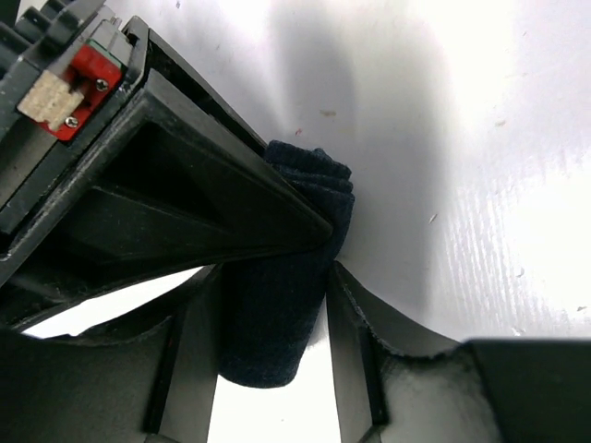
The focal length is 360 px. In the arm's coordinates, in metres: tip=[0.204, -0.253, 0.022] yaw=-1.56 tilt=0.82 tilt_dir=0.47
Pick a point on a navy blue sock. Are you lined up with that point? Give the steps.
Navy blue sock: pixel (273, 294)
Going straight down, the gripper lands at: (279, 266)
Offset right in the picture ≈ 0.009 m
Offset up in the picture ≈ -0.004 m
Picture right, in the arm's axes = (cos(yaw), sin(yaw)) = (cos(-1.56), sin(-1.56)) = (0.011, -1.000)
Picture up, in the arm's axes = (-sin(yaw), cos(yaw)) = (1.000, 0.011)
Move = offset right · picture right + offset up · picture up = 0.009 · (0.011, -1.000) + (-0.004) · (1.000, 0.011) = (-0.004, -0.009) m
Goal = tip + move = (0.204, -0.253) + (-0.004, -0.009) = (0.200, -0.262) m
Length of the move = √((-0.004)² + (-0.009)²) = 0.010 m
Lined up (within 0.02 m)? 0.010 < 0.02, so yes
